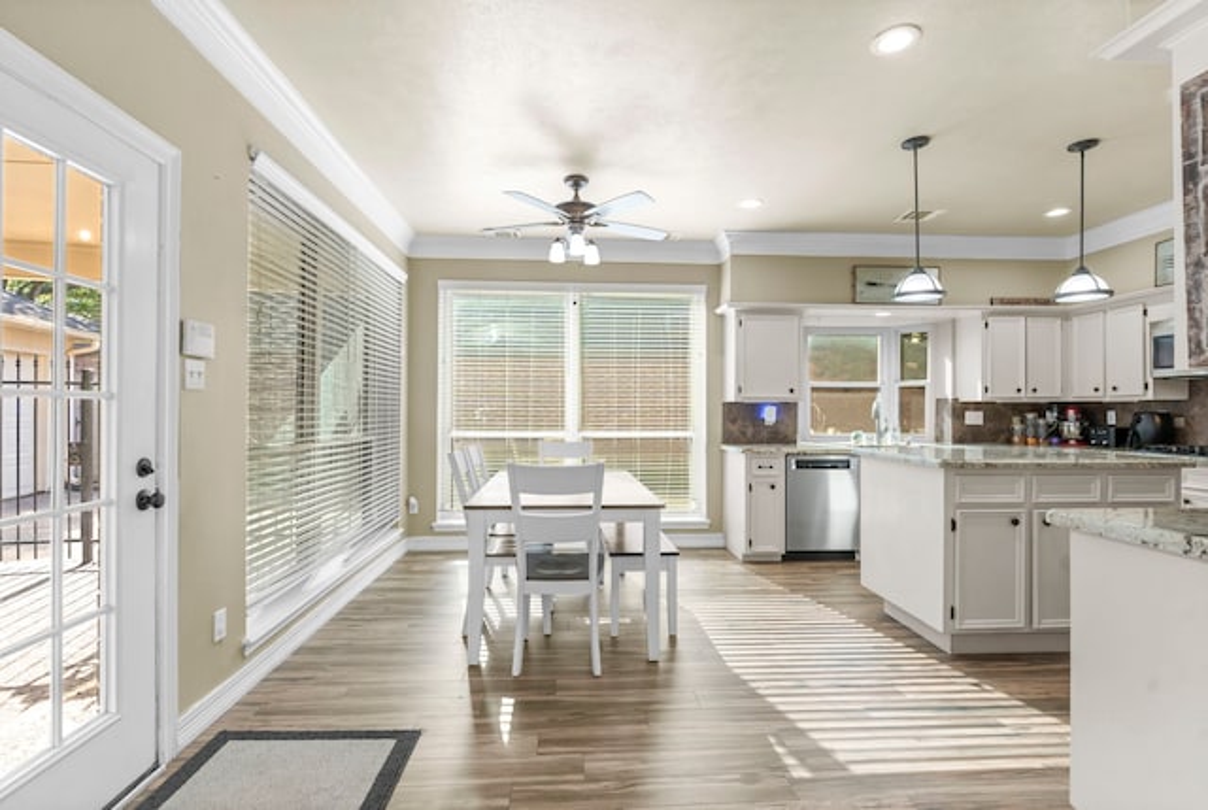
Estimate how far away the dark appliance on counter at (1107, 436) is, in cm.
500.6
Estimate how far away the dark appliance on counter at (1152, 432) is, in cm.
460.5
